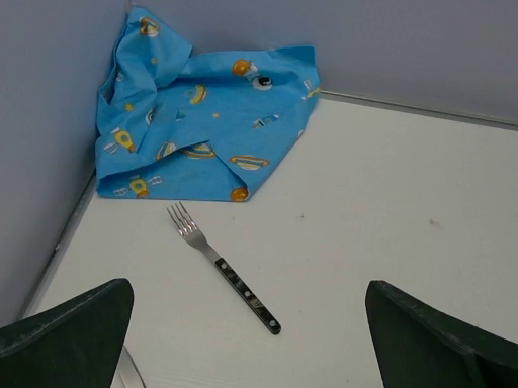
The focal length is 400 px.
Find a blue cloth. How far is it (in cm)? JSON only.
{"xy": [201, 126], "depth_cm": 62.8}
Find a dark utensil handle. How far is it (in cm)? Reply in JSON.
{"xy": [233, 278], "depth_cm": 47.1}
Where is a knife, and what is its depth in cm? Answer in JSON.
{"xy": [127, 369], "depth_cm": 40.5}
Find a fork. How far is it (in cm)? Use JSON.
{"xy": [188, 229], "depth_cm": 51.1}
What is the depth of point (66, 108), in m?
0.498
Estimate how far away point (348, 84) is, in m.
0.724
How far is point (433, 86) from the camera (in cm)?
70.8
